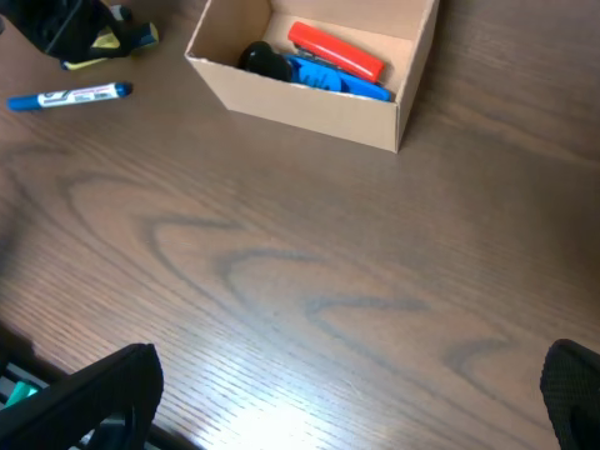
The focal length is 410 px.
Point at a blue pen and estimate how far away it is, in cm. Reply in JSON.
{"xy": [110, 91], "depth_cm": 44.4}
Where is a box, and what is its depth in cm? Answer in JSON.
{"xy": [385, 25], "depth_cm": 42.7}
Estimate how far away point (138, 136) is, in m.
0.444
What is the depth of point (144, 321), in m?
0.397
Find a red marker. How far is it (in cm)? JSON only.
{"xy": [319, 43], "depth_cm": 40.0}
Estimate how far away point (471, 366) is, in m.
0.360
